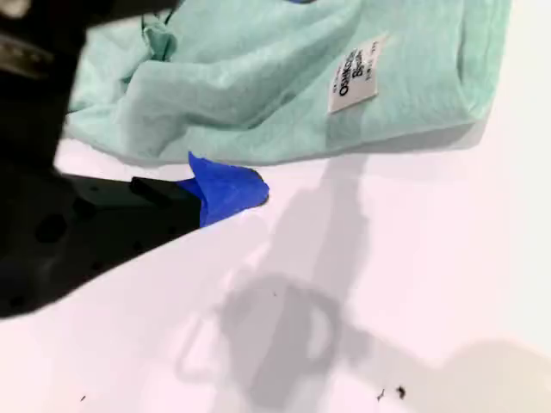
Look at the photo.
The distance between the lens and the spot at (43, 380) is 0.205 metres.
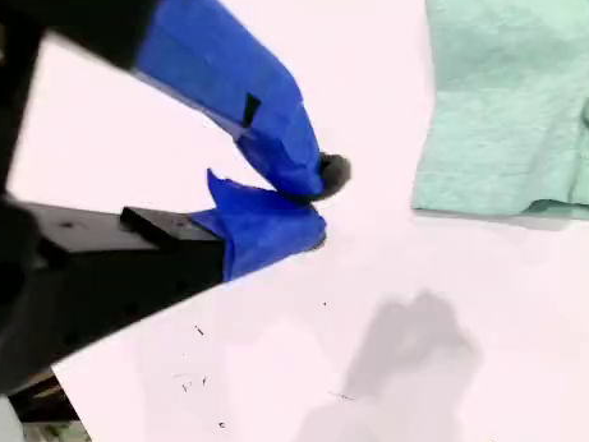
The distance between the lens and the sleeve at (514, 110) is 0.139 metres.
